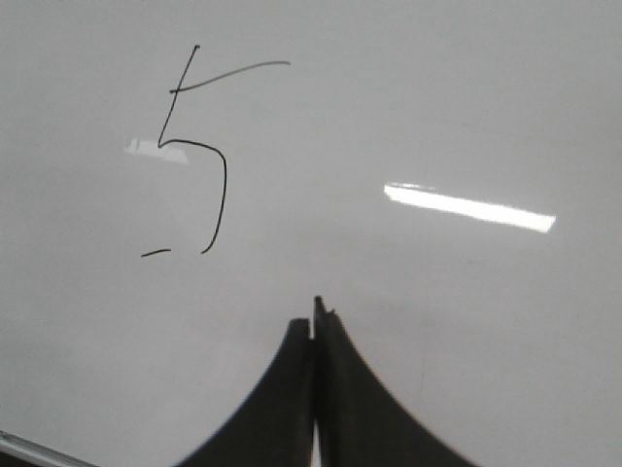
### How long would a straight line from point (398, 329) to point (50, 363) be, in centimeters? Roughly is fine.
32 cm

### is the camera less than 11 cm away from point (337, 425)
yes

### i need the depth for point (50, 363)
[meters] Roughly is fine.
0.44 m

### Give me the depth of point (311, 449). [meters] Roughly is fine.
0.06 m

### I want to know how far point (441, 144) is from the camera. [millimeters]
364 mm

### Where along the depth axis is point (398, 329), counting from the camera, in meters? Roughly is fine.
0.37 m

